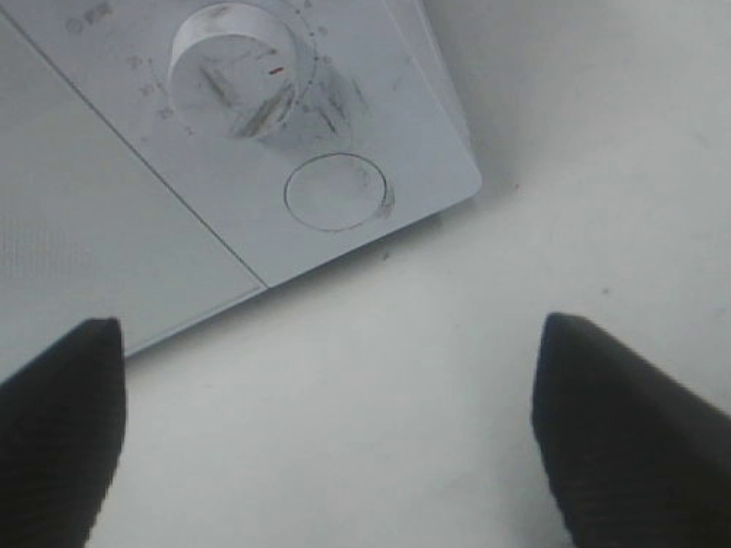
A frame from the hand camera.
gripper tip distance to the round button @ 335,192	13.6 centimeters
